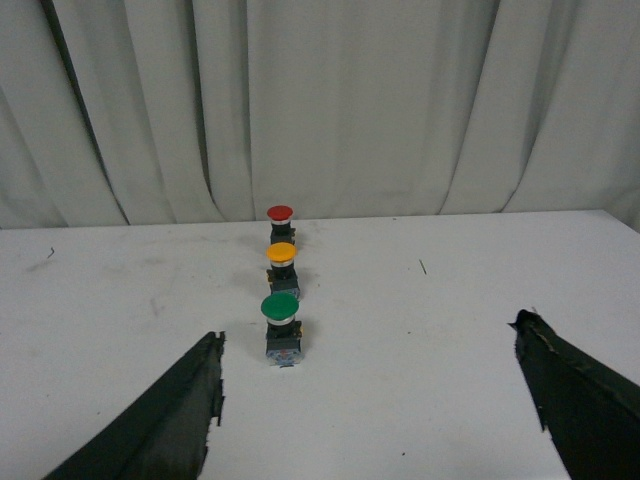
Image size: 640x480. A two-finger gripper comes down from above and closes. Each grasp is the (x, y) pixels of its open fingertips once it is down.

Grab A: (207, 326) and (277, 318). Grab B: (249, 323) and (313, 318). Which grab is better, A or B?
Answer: B

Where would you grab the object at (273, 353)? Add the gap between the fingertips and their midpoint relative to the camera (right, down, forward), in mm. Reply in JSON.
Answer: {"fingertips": [[253, 329], [309, 323]], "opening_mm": 59, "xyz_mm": [-40, 84, 412]}

